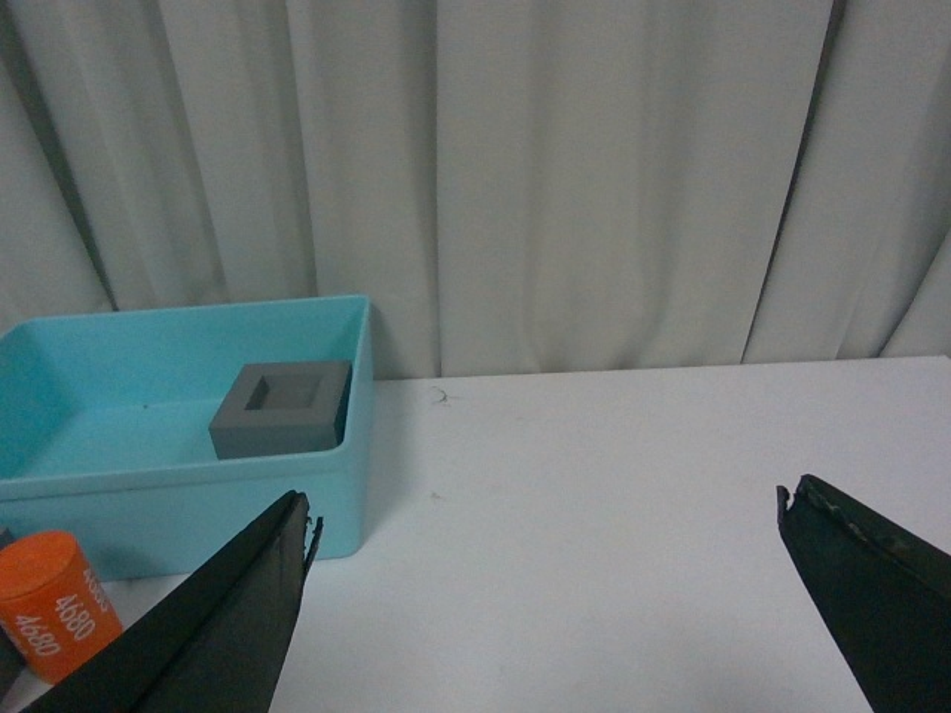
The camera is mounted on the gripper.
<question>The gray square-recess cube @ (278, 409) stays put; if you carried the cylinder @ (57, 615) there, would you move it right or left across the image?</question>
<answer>right</answer>
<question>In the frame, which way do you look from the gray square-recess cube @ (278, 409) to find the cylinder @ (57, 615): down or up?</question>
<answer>down</answer>
